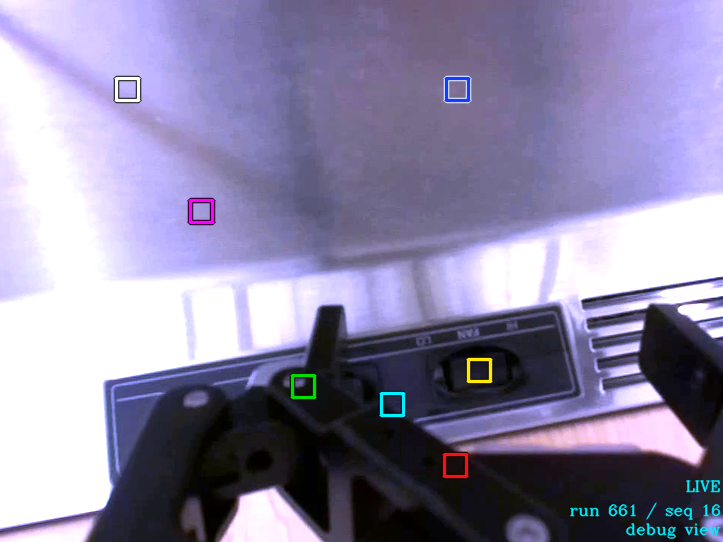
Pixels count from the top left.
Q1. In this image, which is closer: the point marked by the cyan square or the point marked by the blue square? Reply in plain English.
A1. The point marked by the blue square is closer to the camera.

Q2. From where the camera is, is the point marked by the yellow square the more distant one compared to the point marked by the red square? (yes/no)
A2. yes

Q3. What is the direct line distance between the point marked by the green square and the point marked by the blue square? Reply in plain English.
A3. 75 mm or so.

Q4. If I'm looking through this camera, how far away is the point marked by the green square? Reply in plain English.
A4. It's roughly 113 mm from the lens.

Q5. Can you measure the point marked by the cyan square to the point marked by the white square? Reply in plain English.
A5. I'd say 113 mm.

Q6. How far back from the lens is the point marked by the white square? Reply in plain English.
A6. Its depth is about 116 mm.

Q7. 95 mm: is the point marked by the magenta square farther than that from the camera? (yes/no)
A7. yes

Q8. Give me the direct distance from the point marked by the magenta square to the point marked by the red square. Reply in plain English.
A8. Best guess: 101 mm.

